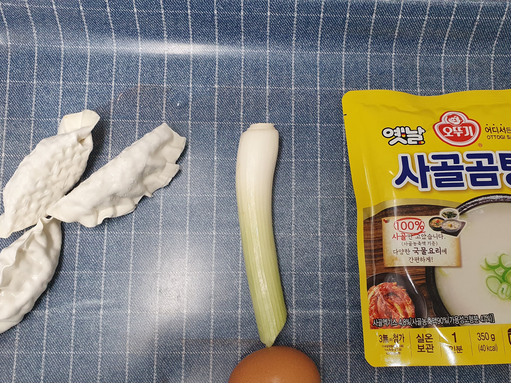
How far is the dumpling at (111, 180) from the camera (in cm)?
30.4
